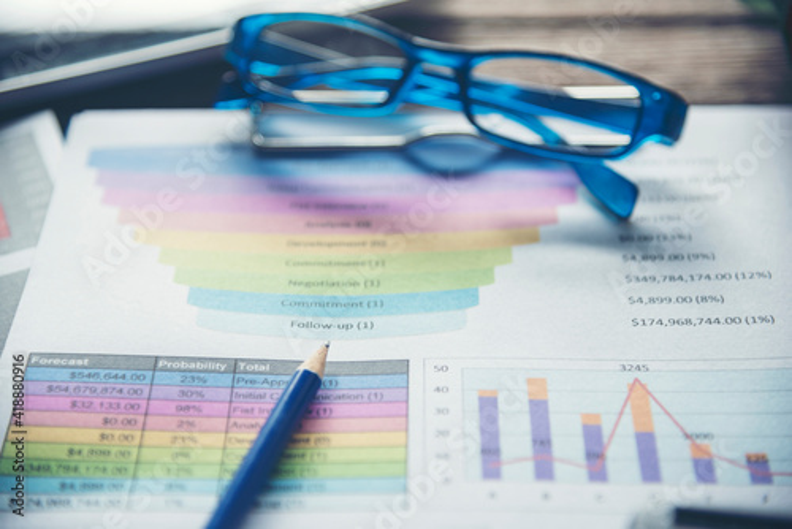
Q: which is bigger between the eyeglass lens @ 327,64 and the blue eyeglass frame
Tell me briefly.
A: The blue eyeglass frame, at its longest.
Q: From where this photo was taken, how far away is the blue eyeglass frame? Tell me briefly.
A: I'd say 0.332 metres.
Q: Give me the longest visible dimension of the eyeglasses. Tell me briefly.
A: 0.139 metres or so.
